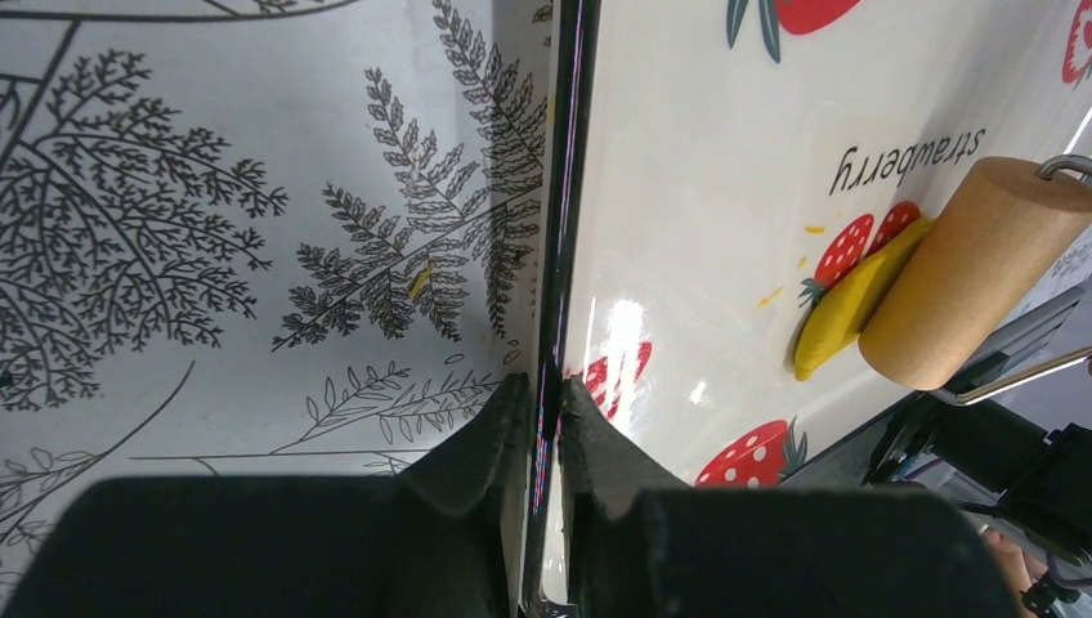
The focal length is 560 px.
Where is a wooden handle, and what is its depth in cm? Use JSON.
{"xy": [1014, 219], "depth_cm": 19.0}
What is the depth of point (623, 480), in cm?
7.7
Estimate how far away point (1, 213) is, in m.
0.074
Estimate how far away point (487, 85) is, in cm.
10.2
